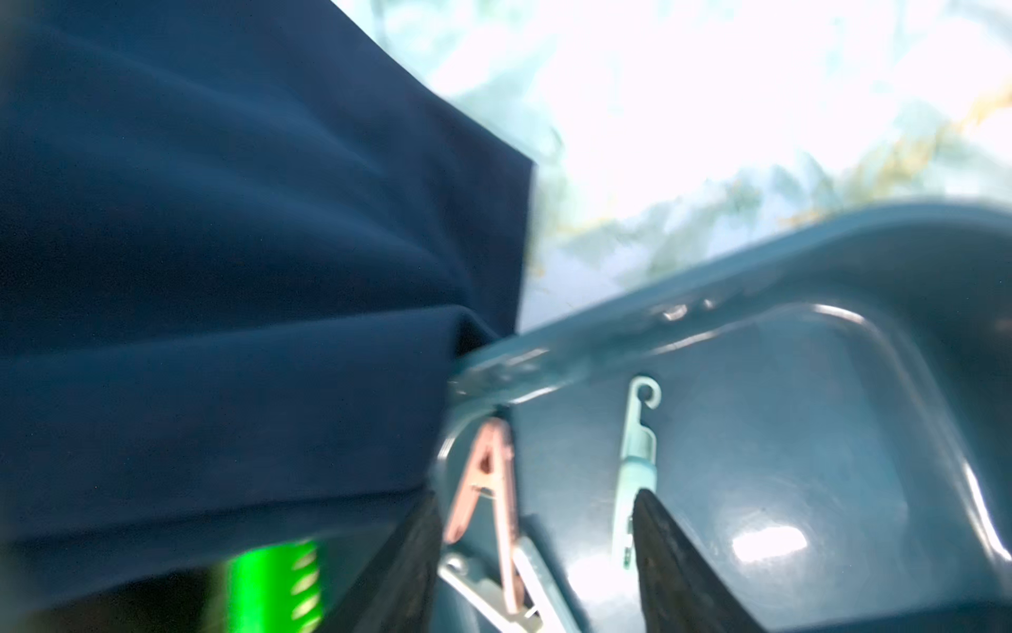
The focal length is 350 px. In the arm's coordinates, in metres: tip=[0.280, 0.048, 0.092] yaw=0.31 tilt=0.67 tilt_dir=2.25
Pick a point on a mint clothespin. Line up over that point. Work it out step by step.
Mint clothespin: pixel (635, 466)
Going straight down, the gripper lands at: (571, 451)
Error right in the picture ≈ 0.029 m
Error up in the picture ≈ 0.000 m
Picture right, in the arm's axes = (cos(yaw), sin(yaw)) = (cos(0.31), sin(0.31)) = (0.952, 0.305)
Picture up, in the arm's axes = (-sin(yaw), cos(yaw)) = (-0.305, 0.952)
Move = error right * picture right + error up * picture up = 0.029 * (0.952, 0.305) + 0.000 * (-0.305, 0.952) = (0.028, 0.009) m
New position = tip + move = (0.280, 0.048) + (0.028, 0.009) = (0.308, 0.057) m
Distance to move = sqrt(0.028^2 + 0.009^2) = 0.029 m
Lined up to begin with (within 0.02 m)? 0.029 >= 0.02, so no
